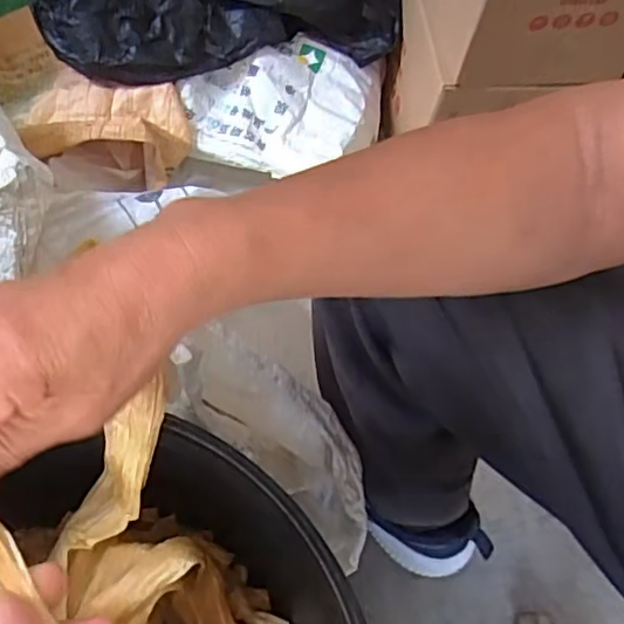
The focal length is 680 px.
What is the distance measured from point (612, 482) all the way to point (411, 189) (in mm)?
212

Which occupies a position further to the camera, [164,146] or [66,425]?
[164,146]

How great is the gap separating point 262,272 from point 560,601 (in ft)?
2.12

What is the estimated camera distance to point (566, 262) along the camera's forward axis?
367 millimetres

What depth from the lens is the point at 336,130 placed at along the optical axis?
0.99 meters

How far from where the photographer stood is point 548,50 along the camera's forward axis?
830 mm

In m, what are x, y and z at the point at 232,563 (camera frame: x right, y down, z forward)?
(-0.070, 0.200, 0.562)

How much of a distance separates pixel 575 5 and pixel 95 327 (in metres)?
0.73

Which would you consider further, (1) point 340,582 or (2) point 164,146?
(2) point 164,146

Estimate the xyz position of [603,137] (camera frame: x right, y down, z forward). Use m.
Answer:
(0.128, -0.082, 0.338)

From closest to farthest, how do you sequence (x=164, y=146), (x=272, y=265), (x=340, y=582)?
(x=272, y=265) → (x=340, y=582) → (x=164, y=146)

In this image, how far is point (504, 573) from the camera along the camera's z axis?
806 mm

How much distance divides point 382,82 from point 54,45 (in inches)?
20.15

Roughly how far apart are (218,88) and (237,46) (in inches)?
2.67

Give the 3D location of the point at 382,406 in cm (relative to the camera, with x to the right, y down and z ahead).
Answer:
(4.2, 6.2, 48.8)

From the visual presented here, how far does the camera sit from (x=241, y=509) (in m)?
0.56

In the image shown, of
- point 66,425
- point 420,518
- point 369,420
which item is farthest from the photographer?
point 420,518

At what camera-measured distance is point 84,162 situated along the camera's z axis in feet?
2.99

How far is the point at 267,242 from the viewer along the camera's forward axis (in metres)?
0.28

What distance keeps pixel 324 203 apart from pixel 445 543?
0.51 meters

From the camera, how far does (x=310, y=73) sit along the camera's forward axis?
1.02 meters

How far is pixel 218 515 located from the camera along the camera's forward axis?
0.56 metres
